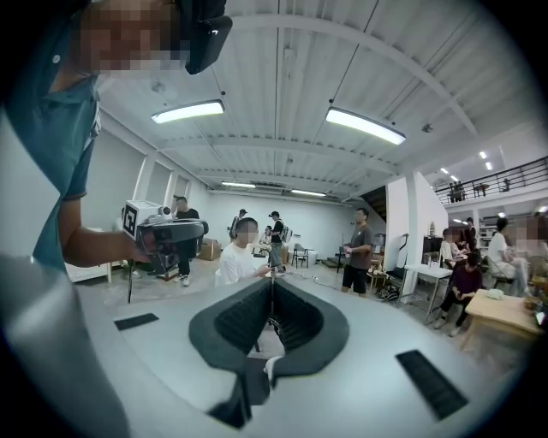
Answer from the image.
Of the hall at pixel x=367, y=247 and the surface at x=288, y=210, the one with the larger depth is the surface at x=288, y=210.
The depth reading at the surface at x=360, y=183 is 11.1ft.
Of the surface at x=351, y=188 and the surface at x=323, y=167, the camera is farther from the surface at x=351, y=188.
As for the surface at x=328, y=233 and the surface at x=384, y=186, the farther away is the surface at x=328, y=233.
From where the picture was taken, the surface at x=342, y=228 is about 15.6ft away.
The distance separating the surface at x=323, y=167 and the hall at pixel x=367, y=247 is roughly 6.9ft.
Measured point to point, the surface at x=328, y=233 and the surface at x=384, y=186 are 8.4ft apart.
